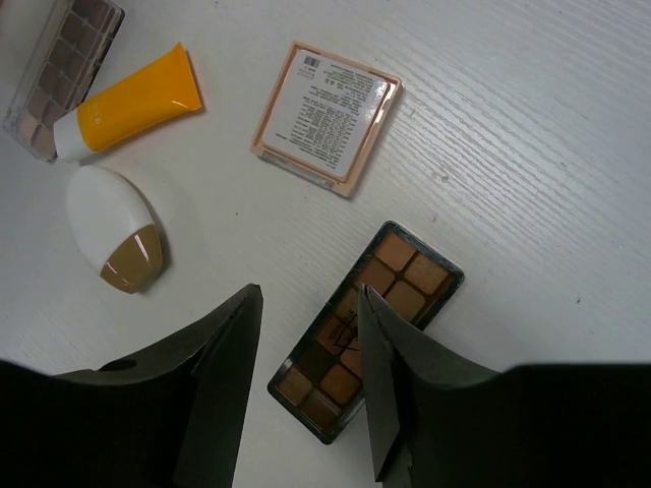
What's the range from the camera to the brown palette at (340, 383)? Maybe 23.5 centimeters.
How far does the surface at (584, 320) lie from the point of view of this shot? Maybe 19.7 centimeters.
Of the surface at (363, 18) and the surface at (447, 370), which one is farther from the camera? Probably the surface at (363, 18).
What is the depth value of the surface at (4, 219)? I'd estimate 33.2 centimeters.
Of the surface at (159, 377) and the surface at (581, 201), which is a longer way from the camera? It would be the surface at (581, 201).
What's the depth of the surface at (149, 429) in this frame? It's 5.7 centimeters away.
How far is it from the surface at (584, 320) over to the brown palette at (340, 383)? About 13.4 centimeters apart.
